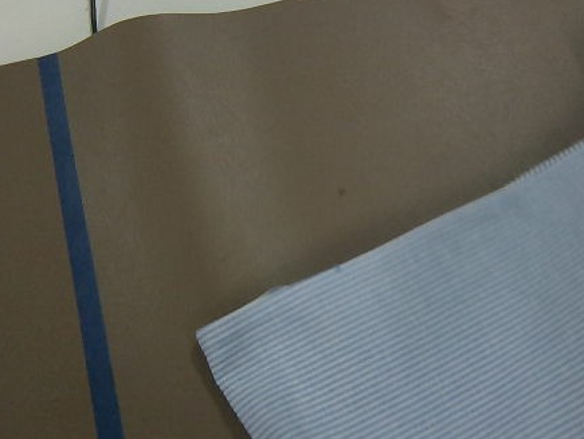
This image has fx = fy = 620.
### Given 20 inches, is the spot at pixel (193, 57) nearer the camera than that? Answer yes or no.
Yes.

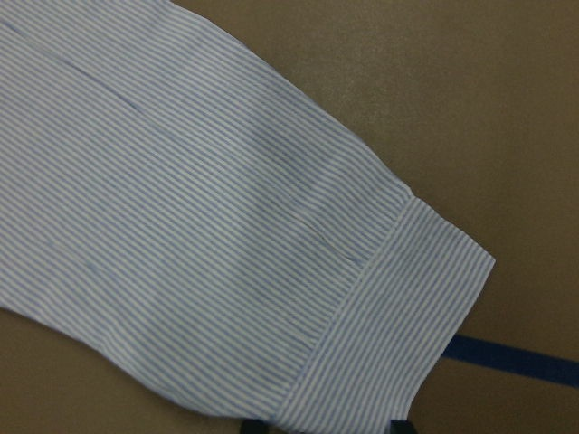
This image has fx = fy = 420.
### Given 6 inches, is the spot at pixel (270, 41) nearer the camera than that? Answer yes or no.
No.

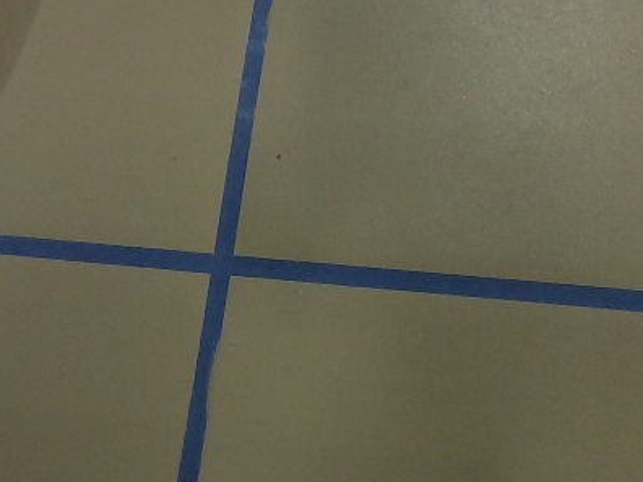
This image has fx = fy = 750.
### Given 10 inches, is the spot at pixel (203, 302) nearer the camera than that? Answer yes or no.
No.

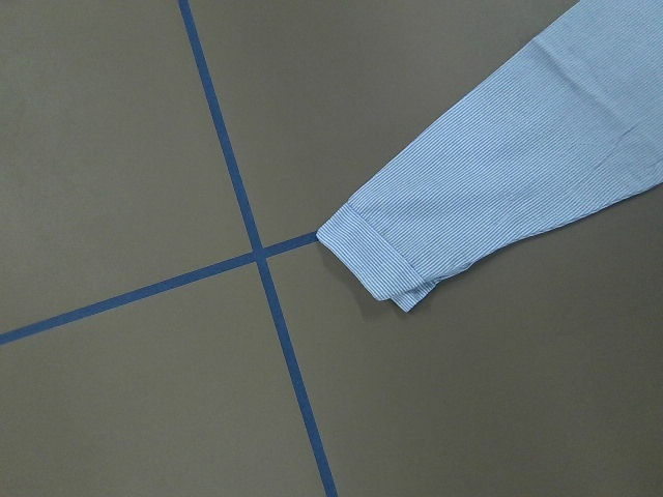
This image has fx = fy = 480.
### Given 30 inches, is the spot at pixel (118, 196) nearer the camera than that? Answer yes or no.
Yes.

